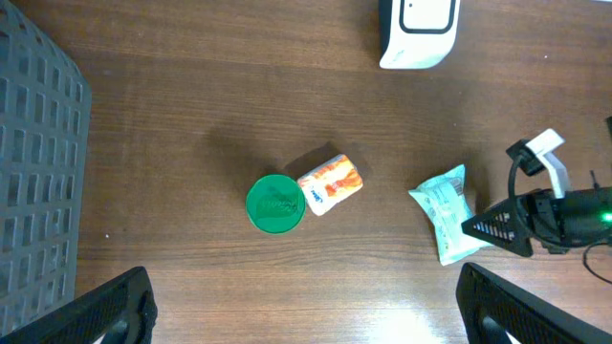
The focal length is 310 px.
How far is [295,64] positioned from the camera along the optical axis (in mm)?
434

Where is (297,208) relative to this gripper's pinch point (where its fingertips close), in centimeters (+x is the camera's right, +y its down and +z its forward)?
(-0.9, 0.6, 24.8)

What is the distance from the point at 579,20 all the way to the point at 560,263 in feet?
1.298

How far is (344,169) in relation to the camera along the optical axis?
16.03 inches

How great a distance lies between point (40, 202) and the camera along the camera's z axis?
11.28 inches

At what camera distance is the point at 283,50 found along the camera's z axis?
1.419 feet

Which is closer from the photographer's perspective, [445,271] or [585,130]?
[445,271]

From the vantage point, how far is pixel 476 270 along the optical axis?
0.281ft

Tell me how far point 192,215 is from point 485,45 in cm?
50.2

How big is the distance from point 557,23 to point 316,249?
0.530 meters

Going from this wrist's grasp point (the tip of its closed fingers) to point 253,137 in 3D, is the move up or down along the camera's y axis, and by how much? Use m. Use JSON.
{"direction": "up", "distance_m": 0.082}

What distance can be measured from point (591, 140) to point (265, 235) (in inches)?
21.35

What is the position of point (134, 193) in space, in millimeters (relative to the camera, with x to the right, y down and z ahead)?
(-222, 27, 397)

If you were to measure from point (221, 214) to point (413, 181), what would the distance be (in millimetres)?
276

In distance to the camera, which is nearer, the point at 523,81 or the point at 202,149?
the point at 202,149

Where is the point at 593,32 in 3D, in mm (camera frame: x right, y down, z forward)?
(471, -232, 507)

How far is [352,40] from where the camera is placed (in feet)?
1.467

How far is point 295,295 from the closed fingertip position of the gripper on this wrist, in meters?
0.354

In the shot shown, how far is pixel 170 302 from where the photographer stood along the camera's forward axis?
399mm

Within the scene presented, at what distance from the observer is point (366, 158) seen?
44.4cm

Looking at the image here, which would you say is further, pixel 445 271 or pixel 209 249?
pixel 445 271

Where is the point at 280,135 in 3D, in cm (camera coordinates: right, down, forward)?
(-3.6, -5.1, 42.7)

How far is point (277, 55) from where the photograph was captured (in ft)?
1.414

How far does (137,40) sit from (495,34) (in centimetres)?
52.6

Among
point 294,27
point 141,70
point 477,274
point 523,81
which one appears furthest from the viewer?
point 523,81

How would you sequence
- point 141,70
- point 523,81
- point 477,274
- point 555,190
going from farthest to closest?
point 523,81 → point 141,70 → point 555,190 → point 477,274

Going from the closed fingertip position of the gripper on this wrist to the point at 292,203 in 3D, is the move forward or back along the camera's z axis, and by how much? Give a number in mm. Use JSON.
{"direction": "forward", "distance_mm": 248}
